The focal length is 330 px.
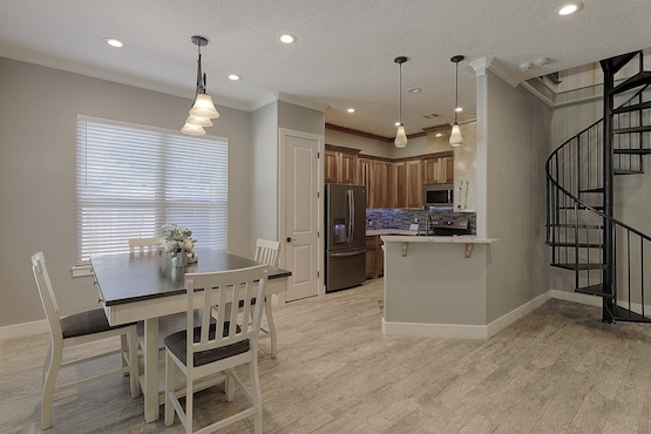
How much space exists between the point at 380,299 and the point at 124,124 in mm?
4065

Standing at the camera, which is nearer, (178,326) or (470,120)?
(178,326)

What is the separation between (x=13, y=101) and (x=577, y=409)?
18.2 ft

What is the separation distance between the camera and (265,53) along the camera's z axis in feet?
10.7

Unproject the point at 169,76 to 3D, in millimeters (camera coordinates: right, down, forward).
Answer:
(-1845, -1668, 3900)

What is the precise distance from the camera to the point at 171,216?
4404mm

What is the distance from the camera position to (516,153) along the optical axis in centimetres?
389

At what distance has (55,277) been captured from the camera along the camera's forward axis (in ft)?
12.0

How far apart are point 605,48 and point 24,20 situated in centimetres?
515

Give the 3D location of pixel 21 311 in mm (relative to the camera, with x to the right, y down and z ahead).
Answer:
(-3088, 953, 3490)

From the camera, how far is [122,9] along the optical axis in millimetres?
2549

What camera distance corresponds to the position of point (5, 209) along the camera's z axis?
3348mm

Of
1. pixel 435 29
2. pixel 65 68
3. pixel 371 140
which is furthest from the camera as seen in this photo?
pixel 371 140

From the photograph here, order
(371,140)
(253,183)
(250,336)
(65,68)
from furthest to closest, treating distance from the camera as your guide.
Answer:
(371,140)
(253,183)
(65,68)
(250,336)

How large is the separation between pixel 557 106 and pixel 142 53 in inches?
212

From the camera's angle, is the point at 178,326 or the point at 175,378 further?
the point at 178,326

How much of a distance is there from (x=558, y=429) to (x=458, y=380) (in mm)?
698

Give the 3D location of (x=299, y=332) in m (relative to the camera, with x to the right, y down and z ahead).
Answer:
(-0.28, 1.25, 3.64)

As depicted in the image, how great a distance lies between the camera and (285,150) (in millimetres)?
4600

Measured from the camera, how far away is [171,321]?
9.72 feet

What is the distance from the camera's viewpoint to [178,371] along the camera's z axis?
2355 mm

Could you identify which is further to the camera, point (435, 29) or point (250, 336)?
point (435, 29)

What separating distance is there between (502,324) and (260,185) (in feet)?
11.6
